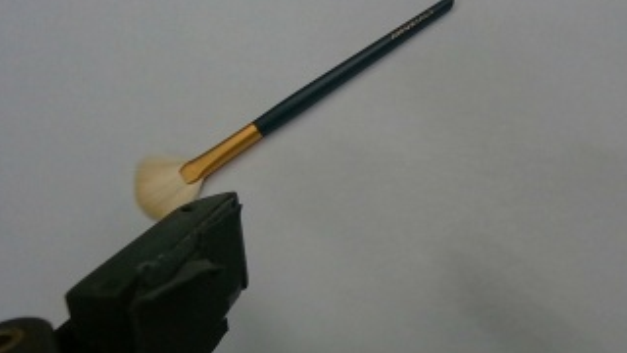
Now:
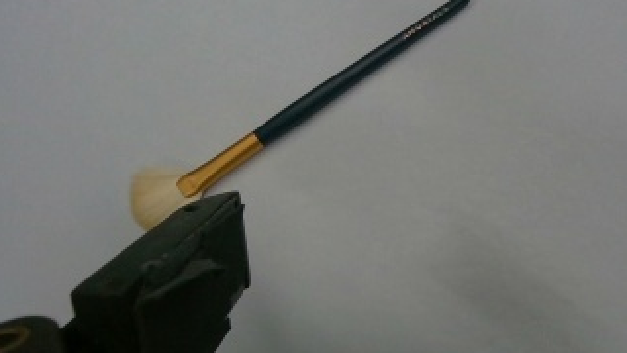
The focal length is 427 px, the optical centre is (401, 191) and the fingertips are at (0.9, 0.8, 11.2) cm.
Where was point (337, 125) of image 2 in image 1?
[332, 116]
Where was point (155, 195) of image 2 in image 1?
[158, 181]
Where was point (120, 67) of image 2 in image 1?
[127, 68]
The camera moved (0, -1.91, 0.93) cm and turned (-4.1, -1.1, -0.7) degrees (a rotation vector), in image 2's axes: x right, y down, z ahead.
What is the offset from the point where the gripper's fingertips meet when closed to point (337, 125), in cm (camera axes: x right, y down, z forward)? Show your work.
Match in image 1: (332, 116)
Lens distortion: small
With the camera's turn undone = (332, 116) rotated by (4.1, 1.1, 0.7) degrees = (341, 84)
Disparity in y = 84 − 125 = -41 px
Pixels from centre = 84 − 191 = -107 px
Depth = (focal length × move down − pixels from centre × move ahead) ÷ disparity = (427 × (-1.91) − (-107) × 0.93) ÷ (-41) = (-815.57 − (-99.51)) ÷ (-41) = -716.06 ÷ (-41) = 17.5 cm
Right of the camera = (x − centre x) × depth ÷ focal length = (337 − 401) × 17.5 ÷ 427 = -2.6 cm
Down from the camera = (y − centre y) × depth ÷ focal length = (125 − 191) × 17.5 ÷ 427 = -2.7 cm
Offset = (right, down, depth) − fingertips = (-2.6, -2.7, 17.5) − (0.9, 0.8, 11.2) = (-3.5, -3.5, 6.3) cm
Would closing now pinch that exact spot? no
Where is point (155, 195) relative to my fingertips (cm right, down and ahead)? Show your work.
Match in image 1: (158, 181)
Lens distortion: small
With the camera's turn undone = (158, 181) rotated by (4.1, 1.1, 0.7) degrees = (168, 148)
Disparity in y = 148 − 195 = -47 px
Pixels from centre = 148 − 191 = -43 px
Depth = (focal length × move down − pixels from centre × move ahead) ÷ disparity = (427 × (-1.91) − (-43) × 0.93) ÷ (-47) = (-815.57 − (-39.99)) ÷ (-47) = -775.58 ÷ (-47) = 16.5 cm
Right of the camera = (x − centre x) × depth ÷ focal length = (155 − 401) × 16.5 ÷ 427 = -9.5 cm
Down from the camera = (y − centre y) × depth ÷ focal length = (195 − 191) × 16.5 ÷ 427 = 0.2 cm
Offset = (right, down, depth) − fingertips = (-9.5, 0.2, 16.5) − (0.9, 0.8, 11.2) = (-10.4, -0.6, 5.3) cm
Would closing now pinch that exact spot? no
